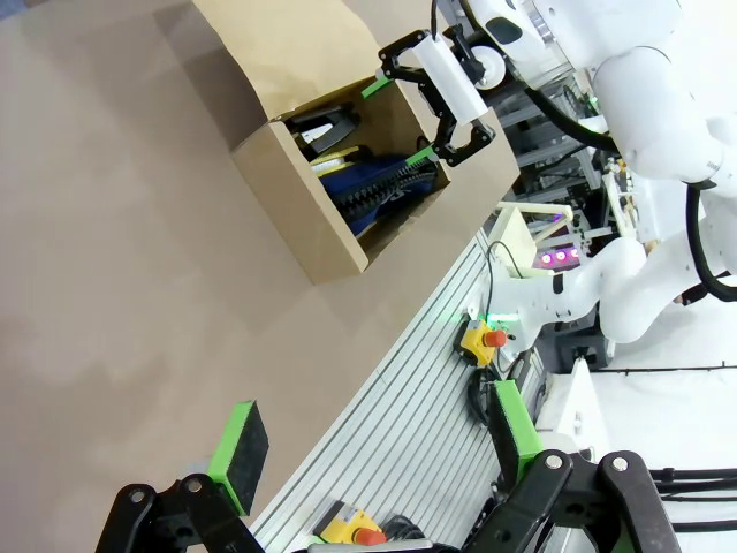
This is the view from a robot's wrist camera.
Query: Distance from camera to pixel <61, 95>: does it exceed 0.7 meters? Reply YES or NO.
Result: NO
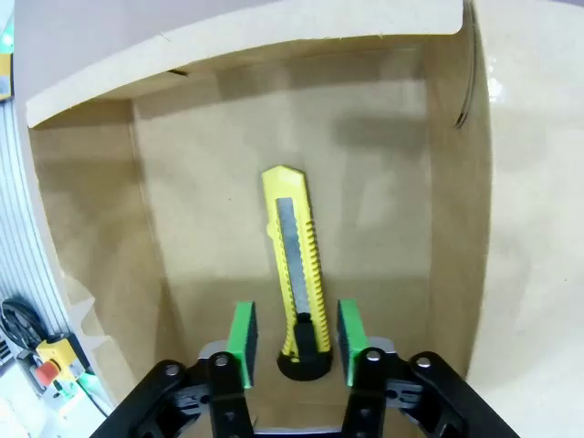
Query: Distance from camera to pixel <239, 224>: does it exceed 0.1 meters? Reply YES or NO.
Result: YES
